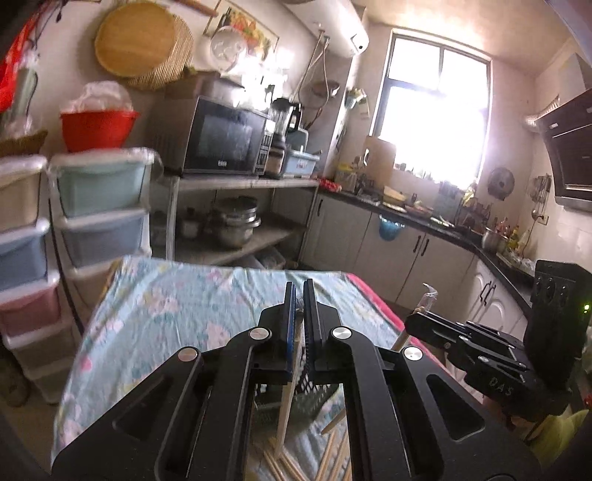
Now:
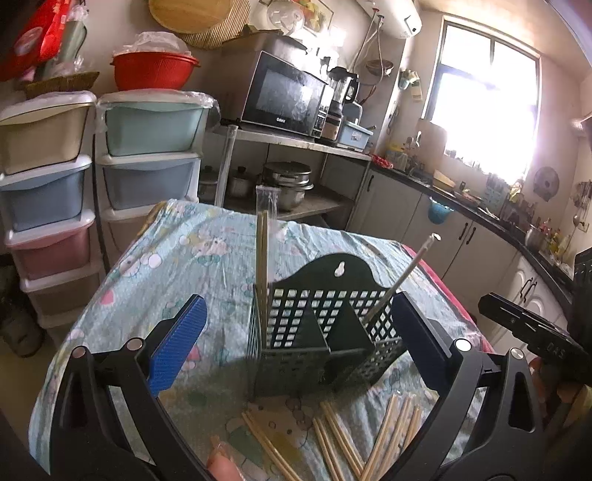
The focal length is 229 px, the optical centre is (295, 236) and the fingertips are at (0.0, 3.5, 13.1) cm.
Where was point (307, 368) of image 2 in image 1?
[254, 411]
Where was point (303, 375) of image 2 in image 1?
[251, 417]
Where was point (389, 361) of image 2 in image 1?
[326, 396]
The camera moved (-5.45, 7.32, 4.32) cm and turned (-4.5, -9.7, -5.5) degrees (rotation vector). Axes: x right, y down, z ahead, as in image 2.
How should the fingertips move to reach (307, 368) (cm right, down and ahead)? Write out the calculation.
Match in image 1: (254, 411)
Lens distortion: too large to triangulate
Depth ≈ 19.1 cm
Right of the camera ≈ 1.1 cm
Down from the camera ≈ 12.6 cm
From the fingertips = (right, down, depth) − fingertips = (1.1, 12.6, 19.1) − (0.0, 3.5, 13.1) = (1.1, 9.1, 6.0) cm
Between the fingers? no
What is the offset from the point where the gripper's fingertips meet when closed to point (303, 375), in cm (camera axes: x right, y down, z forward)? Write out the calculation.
Match in image 1: (251, 417)
Lens distortion: too large to triangulate
Depth ≈ 19.8 cm
Right of the camera ≈ 0.8 cm
Down from the camera ≈ 13.9 cm
From the fingertips = (right, down, depth) − fingertips = (0.8, 13.9, 19.8) − (0.0, 3.5, 13.1) = (0.8, 10.4, 6.7) cm
Between the fingers? no
